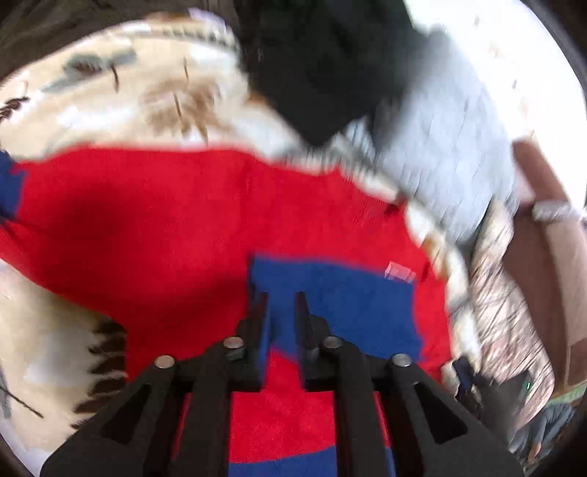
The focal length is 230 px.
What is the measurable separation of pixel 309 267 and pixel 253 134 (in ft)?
0.56

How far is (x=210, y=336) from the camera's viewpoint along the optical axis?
0.13 m

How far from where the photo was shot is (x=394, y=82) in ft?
0.82

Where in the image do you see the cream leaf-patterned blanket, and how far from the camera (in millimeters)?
(110, 110), 155 millimeters

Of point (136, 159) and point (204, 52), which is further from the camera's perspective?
point (204, 52)

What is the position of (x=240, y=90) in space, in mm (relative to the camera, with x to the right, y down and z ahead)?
(-62, -222, 279)

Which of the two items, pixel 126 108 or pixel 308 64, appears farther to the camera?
pixel 308 64

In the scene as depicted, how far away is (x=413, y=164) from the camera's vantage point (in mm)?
325

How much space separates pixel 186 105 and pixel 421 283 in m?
0.40

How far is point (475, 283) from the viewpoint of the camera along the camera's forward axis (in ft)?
1.34

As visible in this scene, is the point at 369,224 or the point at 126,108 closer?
the point at 126,108

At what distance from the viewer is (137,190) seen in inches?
5.52

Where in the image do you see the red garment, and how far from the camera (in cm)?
[165, 220], 14.5 cm

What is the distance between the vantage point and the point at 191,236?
15.1cm

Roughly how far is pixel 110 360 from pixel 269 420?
0.11m

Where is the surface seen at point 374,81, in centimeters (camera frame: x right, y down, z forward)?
(12.5, -21.6, 23.4)

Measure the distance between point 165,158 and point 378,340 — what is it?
0.25 meters

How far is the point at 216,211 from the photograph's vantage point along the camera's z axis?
0.17 meters

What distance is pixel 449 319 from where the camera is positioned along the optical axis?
32.5cm
